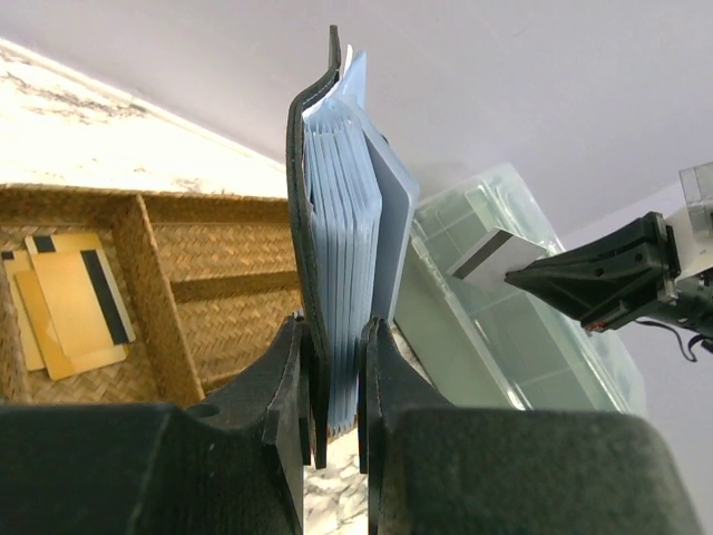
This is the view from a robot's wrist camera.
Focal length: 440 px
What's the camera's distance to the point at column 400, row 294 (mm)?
Estimated at 603mm.
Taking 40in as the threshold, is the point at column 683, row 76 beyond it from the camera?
No.
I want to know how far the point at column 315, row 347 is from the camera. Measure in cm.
11.1cm from the camera.
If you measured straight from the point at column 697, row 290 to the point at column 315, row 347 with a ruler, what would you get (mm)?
It comes to 385mm.
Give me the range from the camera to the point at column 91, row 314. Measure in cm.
The camera is 34.3cm from the point at column 91, row 314.
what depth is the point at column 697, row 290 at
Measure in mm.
It's 361mm away.
